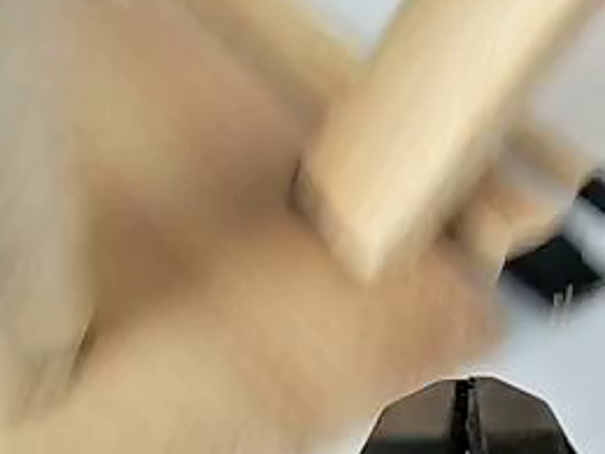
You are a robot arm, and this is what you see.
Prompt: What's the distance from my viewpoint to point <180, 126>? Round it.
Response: 22 cm

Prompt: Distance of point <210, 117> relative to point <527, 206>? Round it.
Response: 11 cm

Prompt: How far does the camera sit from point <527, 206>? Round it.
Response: 25 cm

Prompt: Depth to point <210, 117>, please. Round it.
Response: 23 cm

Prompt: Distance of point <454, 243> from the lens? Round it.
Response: 23 cm

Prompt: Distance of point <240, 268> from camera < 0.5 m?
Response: yes

